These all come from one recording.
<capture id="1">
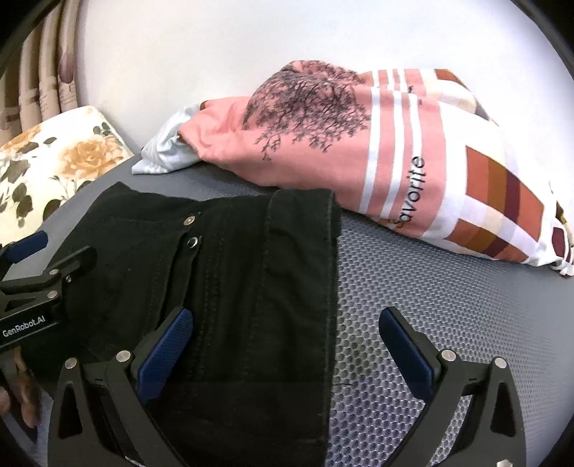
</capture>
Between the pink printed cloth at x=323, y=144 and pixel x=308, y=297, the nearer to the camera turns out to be pixel x=308, y=297.
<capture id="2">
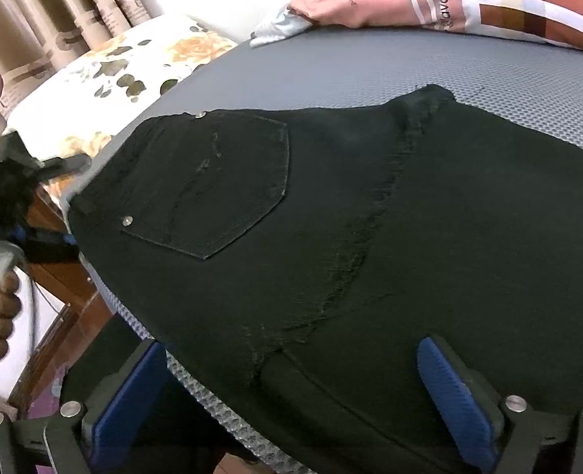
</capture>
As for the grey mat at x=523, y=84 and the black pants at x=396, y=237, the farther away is the grey mat.
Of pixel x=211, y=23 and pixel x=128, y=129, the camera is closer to pixel x=128, y=129.
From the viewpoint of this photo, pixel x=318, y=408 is 109 mm away.
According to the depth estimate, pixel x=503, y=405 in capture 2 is 58 mm from the camera.
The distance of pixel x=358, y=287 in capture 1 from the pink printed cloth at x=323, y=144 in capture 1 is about 129 mm.
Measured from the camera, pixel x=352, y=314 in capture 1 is 149 mm away.
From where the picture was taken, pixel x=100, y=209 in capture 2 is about 253 mm away.
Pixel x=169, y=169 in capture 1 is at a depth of 305 mm.
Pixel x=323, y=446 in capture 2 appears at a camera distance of 99 mm.
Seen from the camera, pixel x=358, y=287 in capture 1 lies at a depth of 168 mm.
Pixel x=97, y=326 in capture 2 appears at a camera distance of 1059 mm.
